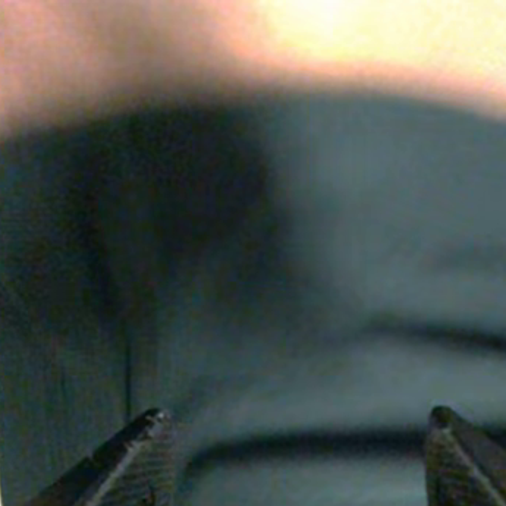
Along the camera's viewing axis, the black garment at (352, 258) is 19.4 centimetres out.
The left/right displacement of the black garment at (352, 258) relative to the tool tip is 2.6 centimetres to the right.
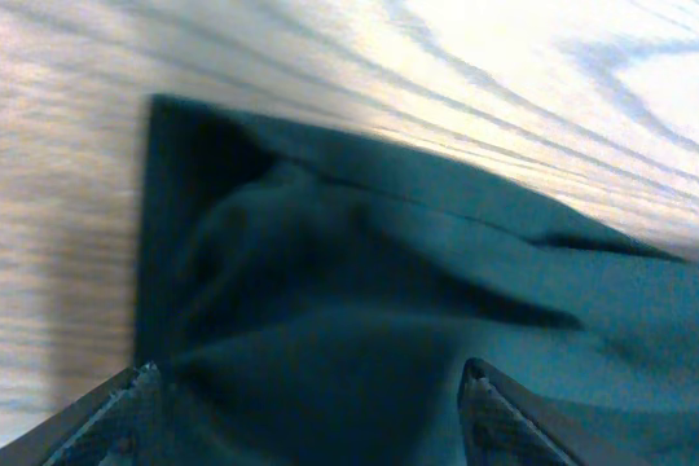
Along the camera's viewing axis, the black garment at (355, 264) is 14.5 centimetres out.
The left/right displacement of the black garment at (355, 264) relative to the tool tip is 1.9 centimetres to the right.
